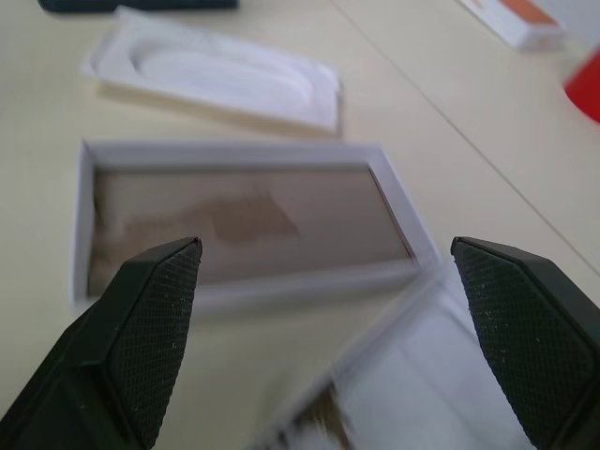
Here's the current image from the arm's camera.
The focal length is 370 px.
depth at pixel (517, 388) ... 7.3 centimetres.
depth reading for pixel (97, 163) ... 20.4 centimetres.
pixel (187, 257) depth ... 9.0 centimetres.
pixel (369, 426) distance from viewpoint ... 16.4 centimetres.
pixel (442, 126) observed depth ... 32.9 centimetres.
